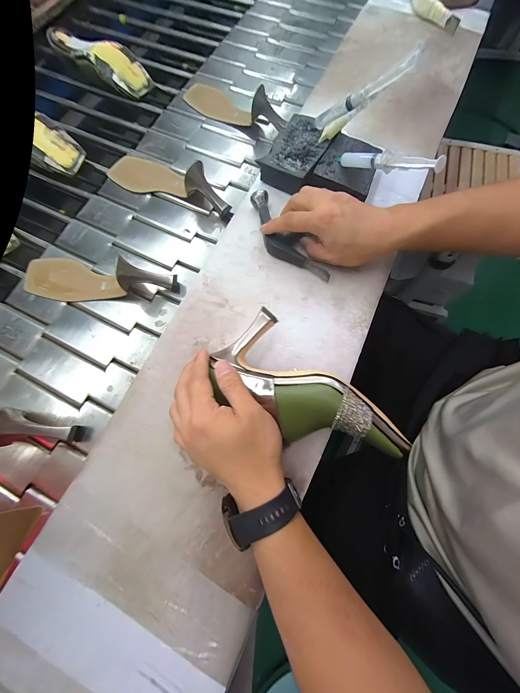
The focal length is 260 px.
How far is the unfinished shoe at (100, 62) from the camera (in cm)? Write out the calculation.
Opposite edges: (49, 28), (148, 93)
Actual size across the view ~ 26.0 cm
Size in pixels = sqrt((148 - 49)**2 + (93 - 28)**2) = 118 px
Depth = focal length * actual size / size in pixels = 260 * 26.0 / 118 = 57.3 cm
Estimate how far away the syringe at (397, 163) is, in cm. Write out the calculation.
Opposite edges: (336, 159), (446, 163)
Actual size across the view ~ 14.2 cm
Size in pixels = sqrt((446 - 336)**2 + (163 - 159)**2) = 110 px
Depth = focal length * actual size / size in pixels = 260 * 14.2 / 110 = 33.6 cm
